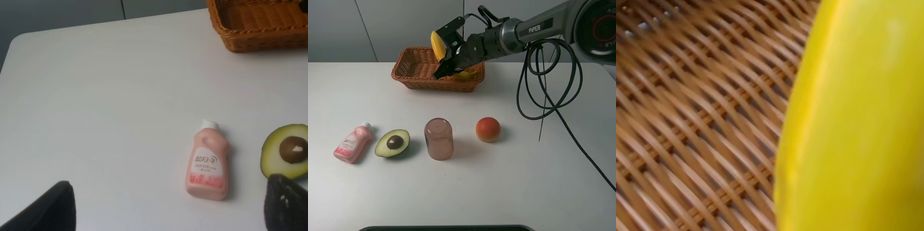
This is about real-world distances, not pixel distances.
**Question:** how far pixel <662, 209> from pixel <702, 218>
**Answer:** 0.013 metres

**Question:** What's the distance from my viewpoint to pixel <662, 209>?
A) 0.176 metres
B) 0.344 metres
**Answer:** A) 0.176 metres

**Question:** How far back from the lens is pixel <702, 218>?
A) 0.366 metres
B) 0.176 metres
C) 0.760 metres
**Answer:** B) 0.176 metres

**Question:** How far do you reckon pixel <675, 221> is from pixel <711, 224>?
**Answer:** 0.012 metres

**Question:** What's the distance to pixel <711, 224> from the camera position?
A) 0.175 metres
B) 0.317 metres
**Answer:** A) 0.175 metres

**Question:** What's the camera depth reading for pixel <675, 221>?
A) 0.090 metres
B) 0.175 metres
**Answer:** B) 0.175 metres

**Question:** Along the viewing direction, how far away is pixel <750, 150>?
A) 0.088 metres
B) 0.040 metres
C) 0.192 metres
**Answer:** C) 0.192 metres

